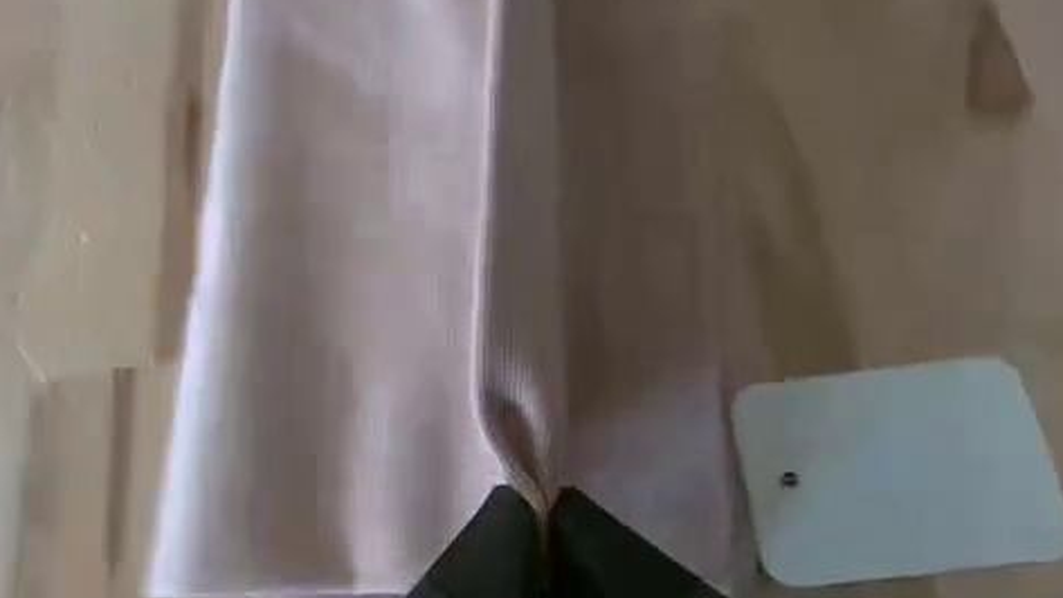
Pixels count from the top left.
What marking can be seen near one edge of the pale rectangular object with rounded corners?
A small dark spot

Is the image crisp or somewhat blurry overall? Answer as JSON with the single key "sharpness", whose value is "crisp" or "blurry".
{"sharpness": "blurry"}

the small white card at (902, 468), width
roughly 53 mm

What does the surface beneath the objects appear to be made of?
Light brown wood

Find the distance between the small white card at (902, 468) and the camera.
roughly 131 mm

